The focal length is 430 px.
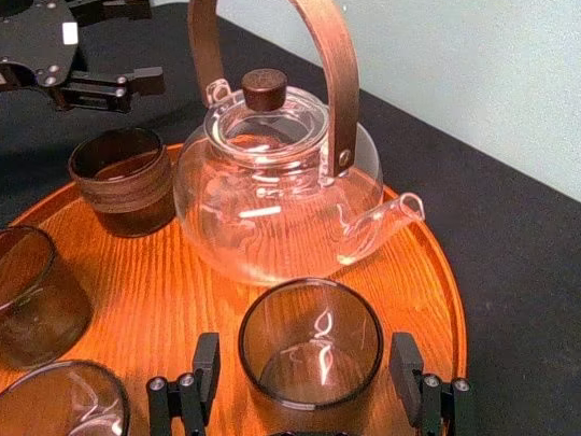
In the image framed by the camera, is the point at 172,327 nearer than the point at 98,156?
Yes

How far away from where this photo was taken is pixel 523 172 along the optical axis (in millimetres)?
355

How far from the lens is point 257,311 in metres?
0.19

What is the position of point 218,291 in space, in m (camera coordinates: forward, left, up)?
(0.287, 0.048, -0.050)

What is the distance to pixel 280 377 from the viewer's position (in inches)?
8.01

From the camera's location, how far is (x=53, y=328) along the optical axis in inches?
9.64

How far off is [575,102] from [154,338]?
0.33 meters

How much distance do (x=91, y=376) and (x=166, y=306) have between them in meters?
0.09

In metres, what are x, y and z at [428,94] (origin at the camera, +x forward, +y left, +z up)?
(0.409, -0.134, 0.120)

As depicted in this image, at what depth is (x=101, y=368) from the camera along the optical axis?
0.615 ft

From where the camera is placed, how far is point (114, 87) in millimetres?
282

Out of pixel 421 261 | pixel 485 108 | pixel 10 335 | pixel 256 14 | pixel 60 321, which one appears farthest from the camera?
pixel 256 14

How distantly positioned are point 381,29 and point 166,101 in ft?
0.82

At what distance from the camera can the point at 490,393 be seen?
0.23 meters

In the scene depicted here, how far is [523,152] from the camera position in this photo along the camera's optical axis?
0.35 metres

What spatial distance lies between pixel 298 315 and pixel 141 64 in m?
0.49

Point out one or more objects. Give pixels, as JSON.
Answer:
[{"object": "glass", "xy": [313, 338]}]

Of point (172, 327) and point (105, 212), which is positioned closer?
point (172, 327)
